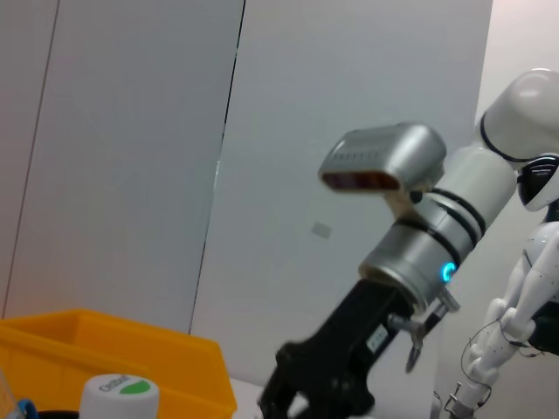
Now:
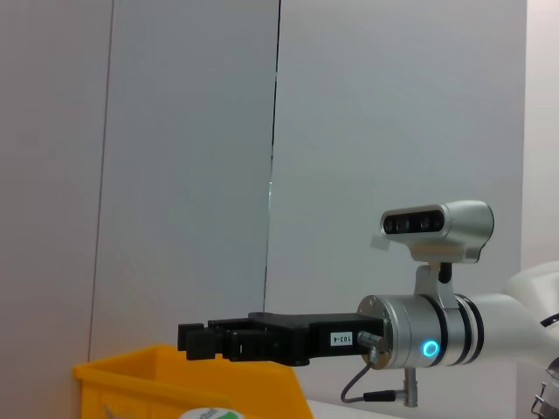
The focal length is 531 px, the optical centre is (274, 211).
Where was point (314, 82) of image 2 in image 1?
[275, 61]
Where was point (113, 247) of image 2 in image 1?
[42, 200]
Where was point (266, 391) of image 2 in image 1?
[189, 366]
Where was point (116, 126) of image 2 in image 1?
[60, 72]
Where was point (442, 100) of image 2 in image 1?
[399, 97]
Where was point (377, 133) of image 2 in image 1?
[333, 121]
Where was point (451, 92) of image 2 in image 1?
[408, 90]
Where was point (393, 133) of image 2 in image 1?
[348, 123]
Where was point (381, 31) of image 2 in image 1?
[348, 19]
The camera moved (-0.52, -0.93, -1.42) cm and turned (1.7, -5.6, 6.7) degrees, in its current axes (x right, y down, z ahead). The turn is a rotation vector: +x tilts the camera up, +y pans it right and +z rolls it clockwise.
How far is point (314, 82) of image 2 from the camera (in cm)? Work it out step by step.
In image 1: (275, 61)
Lens distortion: small
Corrected for the turn = (275, 61) rotated by (-1.7, 5.6, -6.7) degrees = (310, 75)
Parallax in y = 75 - 82 = -7 px, too small to triangulate
Depth by eye ≈ 93.1 cm
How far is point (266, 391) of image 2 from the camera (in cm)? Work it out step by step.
In image 1: (189, 366)
Lens distortion: small
Corrected for the turn = (189, 366) rotated by (-1.7, 5.6, -6.7) degrees = (260, 388)
Parallax in x = 260 - 266 = -6 px, too small to triangulate
Depth by eye ≈ 59.1 cm
